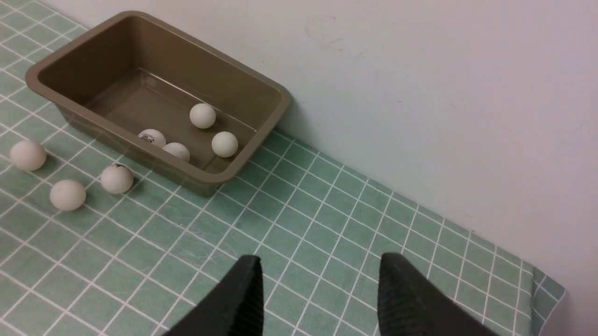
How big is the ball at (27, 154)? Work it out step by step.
Actual size ≈ 3.8 cm
Opposite edges: (25, 170), (30, 141)
Apparent size = sqrt((30 - 25)^2 + (170 - 141)^2) = 29 px
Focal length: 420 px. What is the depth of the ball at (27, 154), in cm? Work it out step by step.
Distance from the camera = focal length * actual size / apparent size = 420 * 3.8 / 29 = 55.0 cm
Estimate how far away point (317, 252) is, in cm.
61.2
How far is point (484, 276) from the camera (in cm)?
67.2
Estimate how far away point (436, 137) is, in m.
0.620
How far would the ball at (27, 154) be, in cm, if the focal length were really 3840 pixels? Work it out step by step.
Distance from the camera = focal length * actual size / apparent size = 3840 * 3.8 / 29 = 503.2 cm
